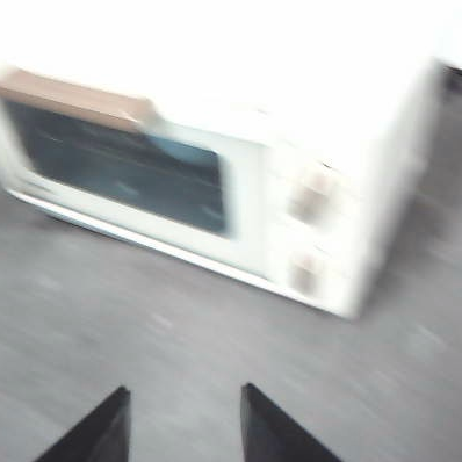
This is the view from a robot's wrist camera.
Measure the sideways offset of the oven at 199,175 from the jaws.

That's 1.1 centimeters right.

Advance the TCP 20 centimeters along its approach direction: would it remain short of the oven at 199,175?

yep

